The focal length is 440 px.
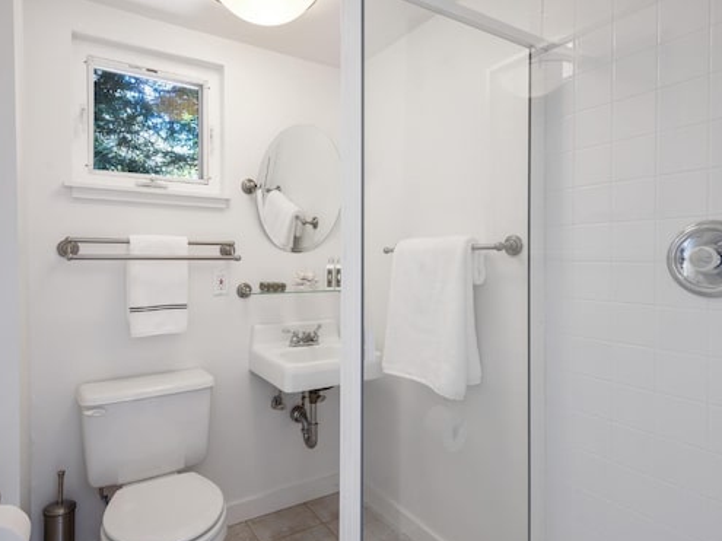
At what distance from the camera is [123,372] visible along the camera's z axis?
1837 mm

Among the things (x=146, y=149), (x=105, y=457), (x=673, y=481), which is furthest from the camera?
(x=146, y=149)

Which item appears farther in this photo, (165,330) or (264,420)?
(264,420)

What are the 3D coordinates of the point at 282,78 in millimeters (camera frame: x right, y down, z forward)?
(-406, -989, 2226)

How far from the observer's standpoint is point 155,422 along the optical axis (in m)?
1.73

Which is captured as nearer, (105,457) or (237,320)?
(105,457)

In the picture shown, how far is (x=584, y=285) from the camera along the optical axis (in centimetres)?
123

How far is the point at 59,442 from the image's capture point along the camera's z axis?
1.73 meters

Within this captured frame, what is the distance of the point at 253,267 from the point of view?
216 centimetres

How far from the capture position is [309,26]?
196 cm

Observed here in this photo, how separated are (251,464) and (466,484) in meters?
1.27

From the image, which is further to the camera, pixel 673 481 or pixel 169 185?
pixel 169 185

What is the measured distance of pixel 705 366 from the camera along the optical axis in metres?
1.01

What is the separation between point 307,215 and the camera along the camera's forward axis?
2274mm

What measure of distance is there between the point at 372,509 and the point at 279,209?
1.49 m

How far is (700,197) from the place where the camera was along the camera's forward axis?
995 mm

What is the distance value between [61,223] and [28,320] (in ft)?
1.27

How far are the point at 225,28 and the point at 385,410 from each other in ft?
5.96

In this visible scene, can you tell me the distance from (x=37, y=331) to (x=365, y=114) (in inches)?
60.1

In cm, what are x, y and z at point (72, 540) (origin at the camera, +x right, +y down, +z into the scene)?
(-112, 104, 169)

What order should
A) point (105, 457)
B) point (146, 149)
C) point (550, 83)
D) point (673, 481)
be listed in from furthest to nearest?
point (146, 149), point (105, 457), point (550, 83), point (673, 481)

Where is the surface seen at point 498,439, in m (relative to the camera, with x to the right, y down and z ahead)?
(0.40, 0.50, 1.31)

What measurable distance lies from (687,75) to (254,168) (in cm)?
172
